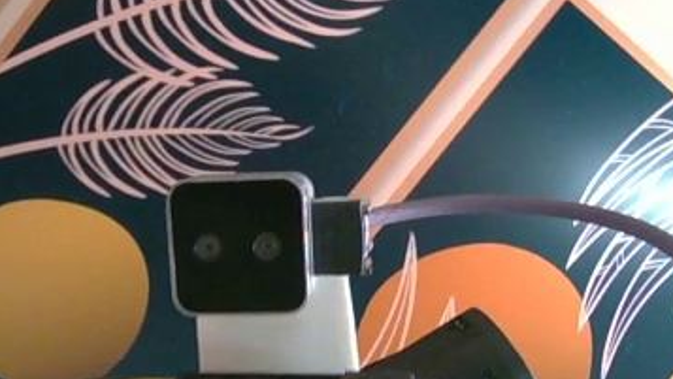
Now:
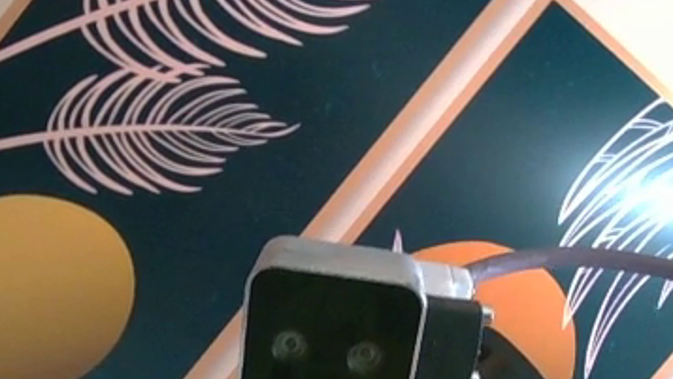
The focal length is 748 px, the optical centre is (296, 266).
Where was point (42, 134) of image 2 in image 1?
[56, 139]
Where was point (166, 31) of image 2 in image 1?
[179, 35]
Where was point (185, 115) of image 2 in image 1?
[199, 119]
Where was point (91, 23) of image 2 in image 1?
[104, 28]
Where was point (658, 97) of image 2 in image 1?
out of view
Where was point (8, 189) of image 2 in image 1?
[22, 194]
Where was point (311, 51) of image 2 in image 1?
[324, 54]
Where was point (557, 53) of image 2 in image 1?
[571, 53]
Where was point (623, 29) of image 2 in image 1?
[637, 28]
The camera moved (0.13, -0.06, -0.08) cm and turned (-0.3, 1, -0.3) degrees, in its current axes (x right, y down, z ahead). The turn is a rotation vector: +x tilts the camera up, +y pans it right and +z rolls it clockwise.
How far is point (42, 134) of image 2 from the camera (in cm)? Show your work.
Match in image 1: (56, 139)
Lens distortion: small
With the camera's turn undone = (56, 139) rotated by (0.3, -1, 0.3) degrees = (42, 133)
Disparity in y = 133 - 134 = -1 px, too small to triangulate
Depth by eye: about 65.2 cm
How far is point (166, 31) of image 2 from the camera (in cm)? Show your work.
Match in image 1: (179, 35)
Lens distortion: small
With the camera's turn undone = (179, 35) rotated by (0.3, -1, 0.3) degrees = (167, 29)
Disparity in y = 29 - 31 = -2 px, too small to triangulate
Depth by eye: about 64.6 cm
